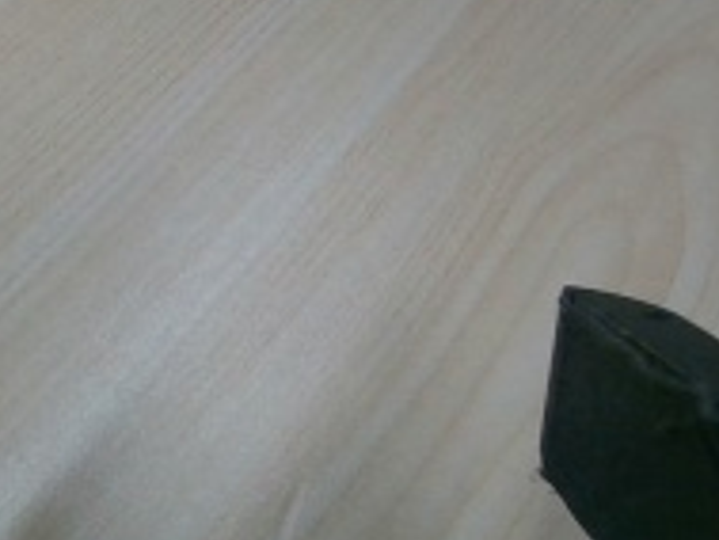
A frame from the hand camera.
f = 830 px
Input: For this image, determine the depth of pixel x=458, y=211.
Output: 6.2 inches.
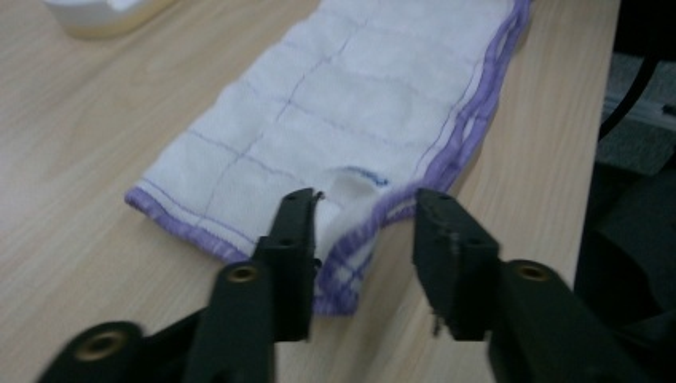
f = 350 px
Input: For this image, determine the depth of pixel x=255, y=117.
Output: 7.3 inches.
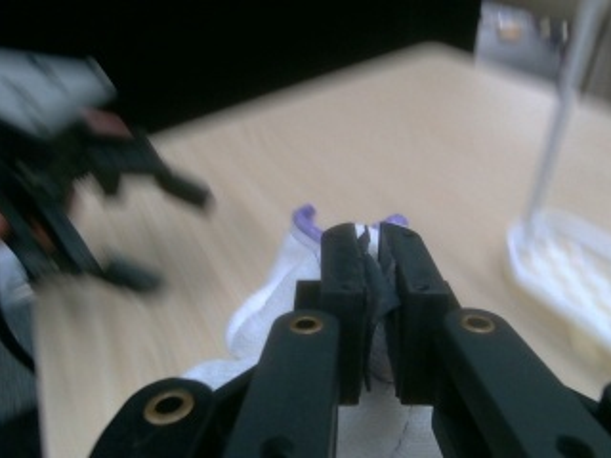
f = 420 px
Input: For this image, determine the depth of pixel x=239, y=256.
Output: 13.2 inches.
